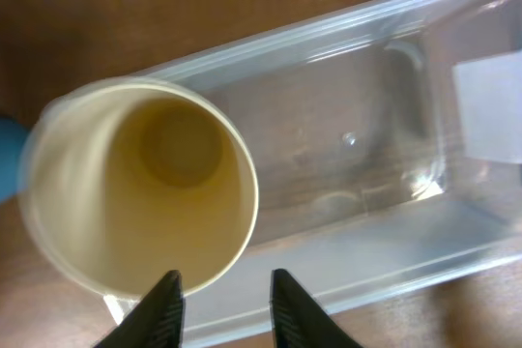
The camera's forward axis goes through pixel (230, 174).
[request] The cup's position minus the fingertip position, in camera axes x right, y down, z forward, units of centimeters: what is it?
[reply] (-6.2, -1.1, 5.5)
